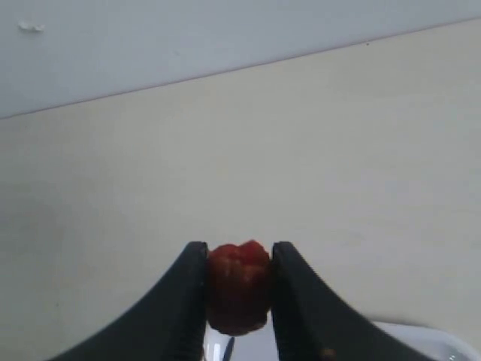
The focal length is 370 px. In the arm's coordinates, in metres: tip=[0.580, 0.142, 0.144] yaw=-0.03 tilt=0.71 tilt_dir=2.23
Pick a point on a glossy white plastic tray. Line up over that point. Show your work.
Glossy white plastic tray: pixel (440, 345)
Spot straight below the gripper: (237, 264)
Error right in the image ≈ 0.056 m
Error up in the image ≈ -0.057 m
Image right, in the arm's axes = (cos(yaw), sin(yaw)) = (cos(-0.03), sin(-0.03)) = (1.000, -0.030)
Image up, in the arm's axes = (-sin(yaw), cos(yaw)) = (0.030, 1.000)
Move = error right × image right + error up × image up = 0.056 × (1.000, -0.030) + (-0.057) × (0.030, 1.000) = (0.054, -0.059) m
New position = tip + move = (0.580, 0.142) + (0.054, -0.059) = (0.634, 0.083) m
Distance to move = √(0.054² + (-0.059)²) = 0.080 m
Lined up to begin with (within 0.02 m)? 0.080 ≥ 0.02, so no
